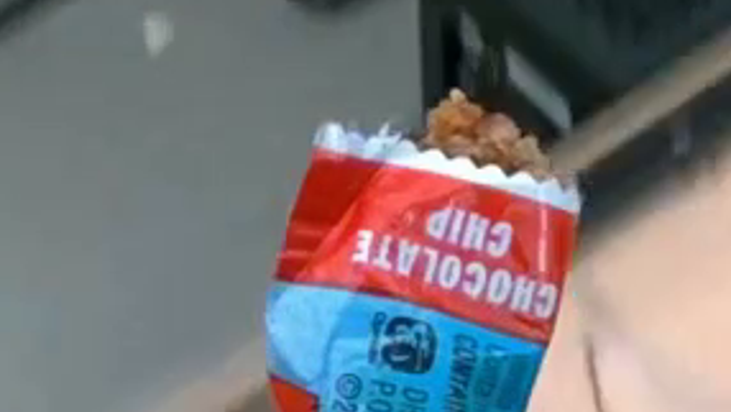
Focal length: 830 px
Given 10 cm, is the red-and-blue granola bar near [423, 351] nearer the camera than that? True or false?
true
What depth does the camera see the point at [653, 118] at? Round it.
The camera is 28 cm from the point at [653, 118].
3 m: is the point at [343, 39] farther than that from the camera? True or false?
false
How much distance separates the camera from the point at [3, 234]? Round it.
About 120 cm from the camera.
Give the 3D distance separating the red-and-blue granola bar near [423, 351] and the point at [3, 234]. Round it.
I get 126 cm.
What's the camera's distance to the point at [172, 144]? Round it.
I'd say 124 cm.
